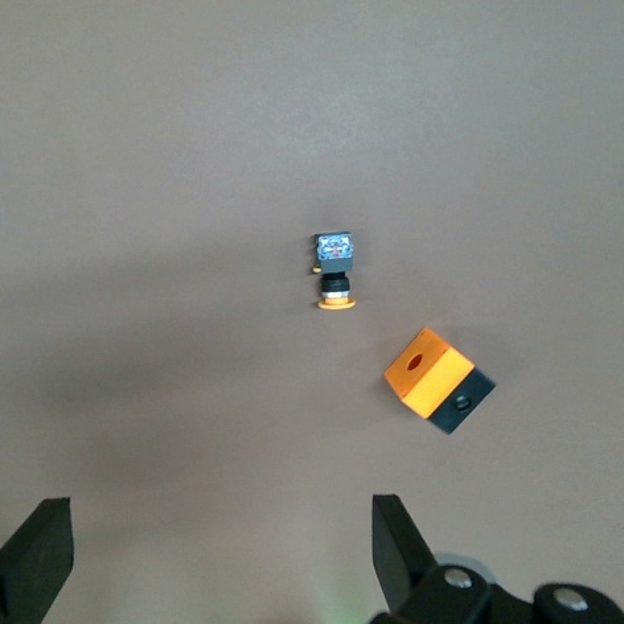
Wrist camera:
Q: Scanning the photo from the right edge inward, does the yellow-capped button at (333, 271) show up earlier than the orange cube at (438, 378)?
A: yes
B: no
A: B
Q: Suppose someone at the camera is told the yellow-capped button at (333, 271) is leftward of the orange cube at (438, 378). Were they told the truth?
A: yes
B: no
A: A
